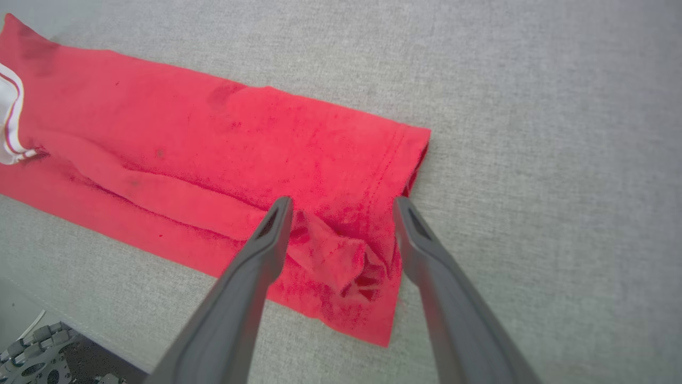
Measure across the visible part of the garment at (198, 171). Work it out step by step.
Physical size: about 12.6 cm
Edges: (174, 261), (224, 79)
Size in the image = sqrt((224 - 174)^2 + (261 - 79)^2) = 189 px
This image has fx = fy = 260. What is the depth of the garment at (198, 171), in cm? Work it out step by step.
Depth = focal length * physical size / size in the image = 260 * 12.6 / 189 = 17.3 cm
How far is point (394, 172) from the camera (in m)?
0.137
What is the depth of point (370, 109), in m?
0.163
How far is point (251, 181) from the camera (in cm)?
15.9
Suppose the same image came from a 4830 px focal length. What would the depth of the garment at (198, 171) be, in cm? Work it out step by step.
Depth = focal length * physical size / size in the image = 4830 * 12.6 / 189 = 322.0 cm
